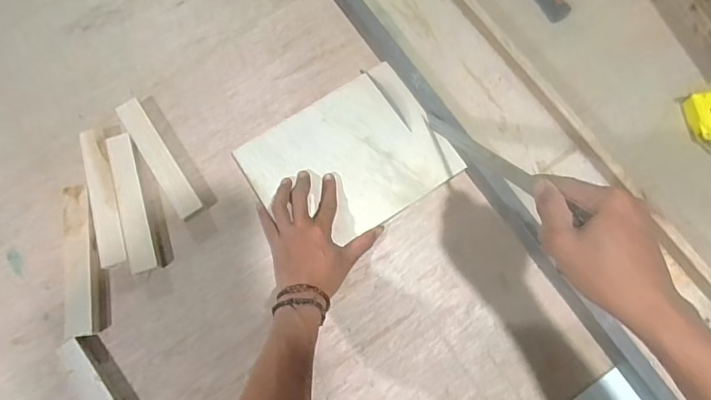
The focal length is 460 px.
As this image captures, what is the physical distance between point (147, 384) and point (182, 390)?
0.044 m

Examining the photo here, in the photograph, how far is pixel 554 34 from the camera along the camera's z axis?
0.689 m

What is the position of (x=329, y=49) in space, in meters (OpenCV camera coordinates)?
(-0.039, -0.224, 0.681)

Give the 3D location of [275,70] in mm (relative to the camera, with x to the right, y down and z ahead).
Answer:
(-117, -191, 675)

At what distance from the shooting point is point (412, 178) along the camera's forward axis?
0.607 metres

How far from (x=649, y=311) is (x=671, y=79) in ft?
1.605

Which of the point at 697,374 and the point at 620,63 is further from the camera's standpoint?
the point at 620,63

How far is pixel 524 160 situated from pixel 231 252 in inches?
15.97

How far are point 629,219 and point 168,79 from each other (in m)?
0.609

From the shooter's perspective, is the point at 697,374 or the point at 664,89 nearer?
the point at 697,374

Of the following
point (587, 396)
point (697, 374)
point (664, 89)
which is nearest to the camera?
point (697, 374)

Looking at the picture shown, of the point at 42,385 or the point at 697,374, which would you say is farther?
the point at 42,385

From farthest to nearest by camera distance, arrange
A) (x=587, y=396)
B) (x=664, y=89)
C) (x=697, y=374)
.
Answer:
(x=664, y=89) → (x=587, y=396) → (x=697, y=374)

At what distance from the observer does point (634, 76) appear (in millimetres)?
658

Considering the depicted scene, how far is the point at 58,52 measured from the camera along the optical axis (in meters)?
0.670

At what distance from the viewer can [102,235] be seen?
1.953ft

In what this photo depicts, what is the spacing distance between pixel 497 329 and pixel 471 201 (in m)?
0.168

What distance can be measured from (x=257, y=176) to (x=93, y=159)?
22.1cm

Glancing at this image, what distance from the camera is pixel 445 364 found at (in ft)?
1.831

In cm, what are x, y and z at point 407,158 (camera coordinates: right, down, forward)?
(7.1, -5.6, 61.4)

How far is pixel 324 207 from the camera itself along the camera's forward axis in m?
0.587

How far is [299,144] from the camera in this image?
62.2 cm

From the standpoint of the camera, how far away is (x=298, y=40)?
0.688 meters
